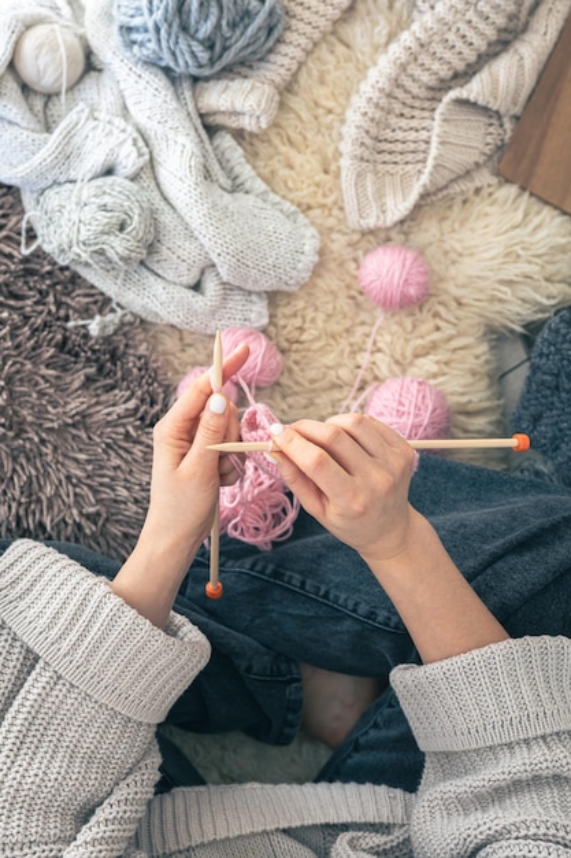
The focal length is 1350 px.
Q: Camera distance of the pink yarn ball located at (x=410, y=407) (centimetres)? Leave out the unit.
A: 128.6
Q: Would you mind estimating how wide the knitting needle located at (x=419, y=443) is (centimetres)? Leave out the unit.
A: 0.7
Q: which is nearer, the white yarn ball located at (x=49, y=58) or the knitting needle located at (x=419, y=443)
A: knitting needle
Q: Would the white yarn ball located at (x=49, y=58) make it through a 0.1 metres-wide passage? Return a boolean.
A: true
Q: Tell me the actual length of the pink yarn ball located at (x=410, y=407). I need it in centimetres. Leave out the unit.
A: 8.2
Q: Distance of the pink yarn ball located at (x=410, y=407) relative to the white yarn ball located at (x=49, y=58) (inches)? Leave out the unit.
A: 18.2
